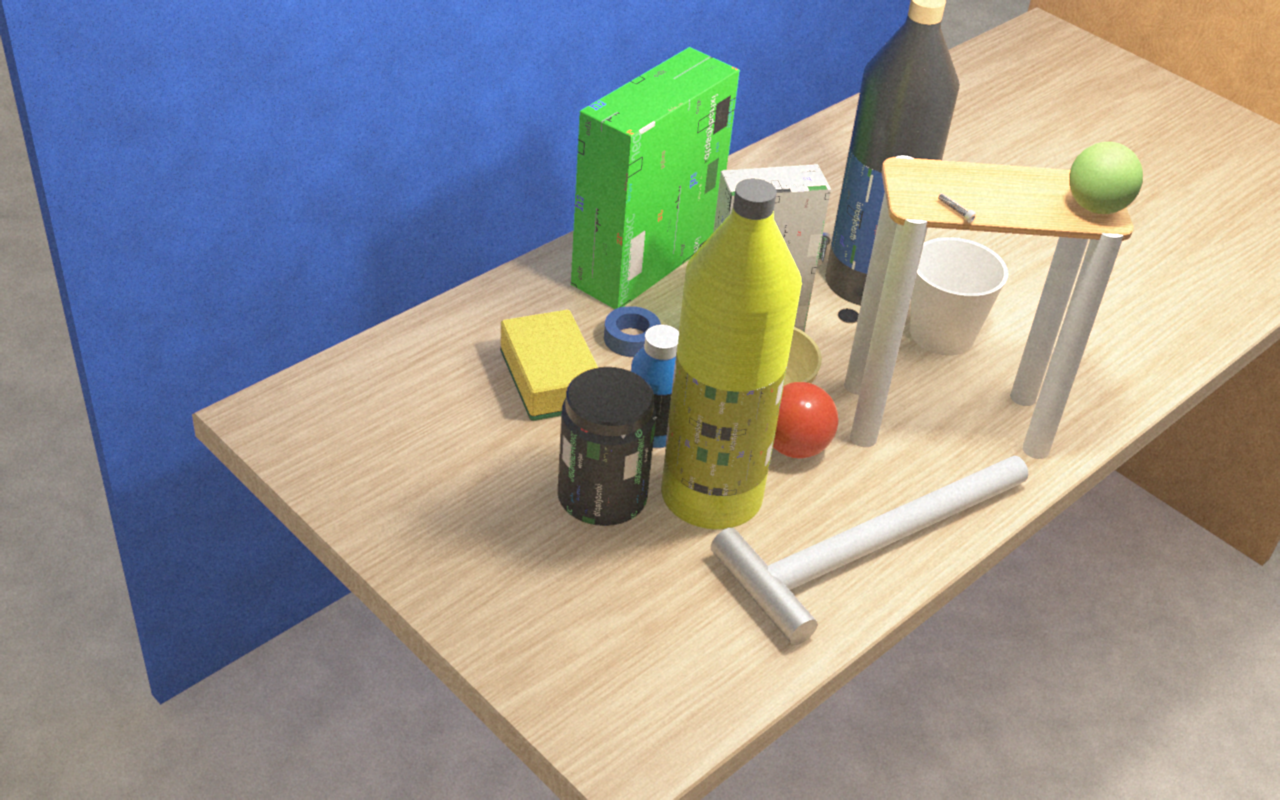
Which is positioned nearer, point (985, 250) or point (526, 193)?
point (985, 250)

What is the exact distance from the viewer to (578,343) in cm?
139.9

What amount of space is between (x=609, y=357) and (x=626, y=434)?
0.24 metres

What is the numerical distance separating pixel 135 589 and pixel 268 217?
1.517 ft

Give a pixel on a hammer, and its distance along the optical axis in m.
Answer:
(850, 545), 1.255 m

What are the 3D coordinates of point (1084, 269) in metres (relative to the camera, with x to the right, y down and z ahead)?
(0.360, -0.106, 1.250)

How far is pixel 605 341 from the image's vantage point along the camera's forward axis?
1456 mm

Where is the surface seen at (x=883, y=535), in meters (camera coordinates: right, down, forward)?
(0.200, 0.111, 1.270)

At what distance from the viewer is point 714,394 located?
119.2 cm

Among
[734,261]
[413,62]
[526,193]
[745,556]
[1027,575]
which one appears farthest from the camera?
[1027,575]

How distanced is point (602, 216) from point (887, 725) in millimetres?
811

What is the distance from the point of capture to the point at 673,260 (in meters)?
1.54

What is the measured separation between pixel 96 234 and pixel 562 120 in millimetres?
580

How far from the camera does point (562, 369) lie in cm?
137.1

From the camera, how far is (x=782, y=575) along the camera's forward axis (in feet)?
4.02

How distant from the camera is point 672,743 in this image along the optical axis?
3.700ft

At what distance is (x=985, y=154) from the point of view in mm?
1754

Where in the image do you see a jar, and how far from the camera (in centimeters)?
[606,446], 121.5 centimeters

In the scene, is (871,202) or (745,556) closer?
(745,556)
